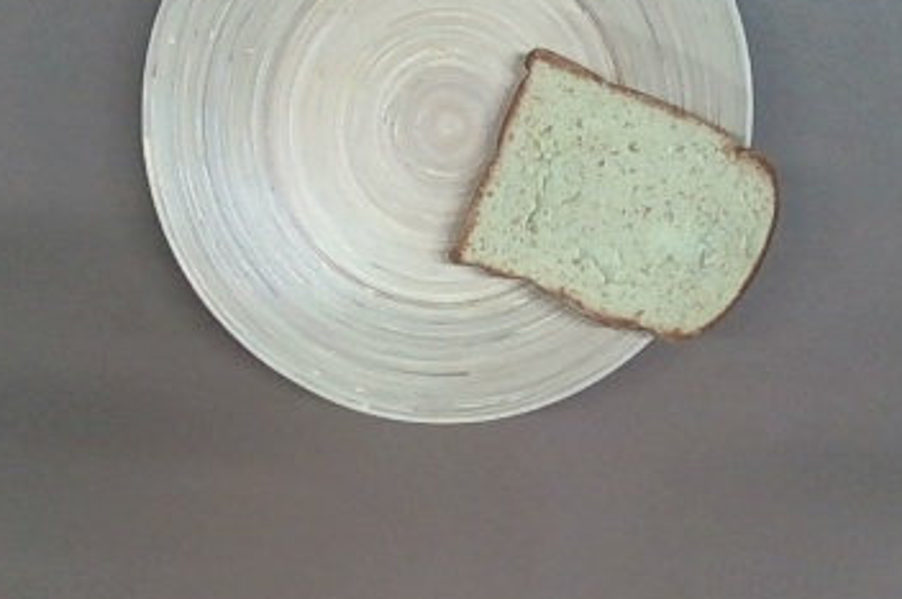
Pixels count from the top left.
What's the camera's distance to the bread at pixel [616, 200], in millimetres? Roughly 493 mm.
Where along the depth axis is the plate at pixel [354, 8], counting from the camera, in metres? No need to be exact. Roughly 0.50 m.
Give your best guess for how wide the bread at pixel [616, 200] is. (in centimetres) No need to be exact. Roughly 14 cm.
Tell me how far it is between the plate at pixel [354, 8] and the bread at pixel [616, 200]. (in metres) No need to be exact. Roughly 0.16 m.
